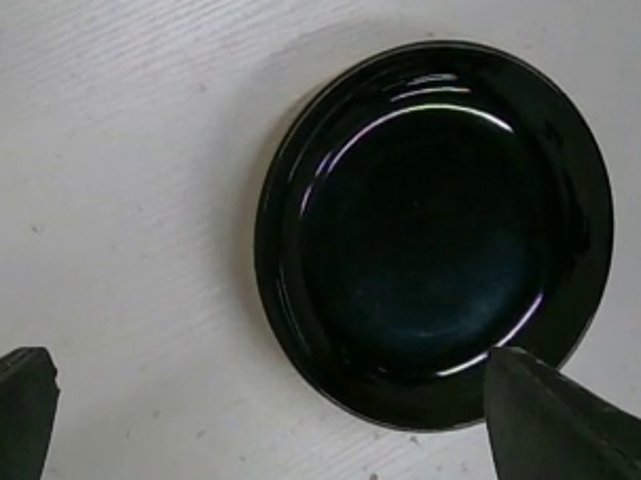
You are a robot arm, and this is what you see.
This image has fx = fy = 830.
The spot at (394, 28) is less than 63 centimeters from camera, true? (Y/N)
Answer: Y
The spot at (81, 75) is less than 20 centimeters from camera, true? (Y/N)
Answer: N
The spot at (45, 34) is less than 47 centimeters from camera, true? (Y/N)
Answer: Y
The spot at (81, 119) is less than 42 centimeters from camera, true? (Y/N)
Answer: Y
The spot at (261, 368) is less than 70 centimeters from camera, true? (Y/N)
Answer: Y
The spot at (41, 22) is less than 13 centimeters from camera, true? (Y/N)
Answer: N
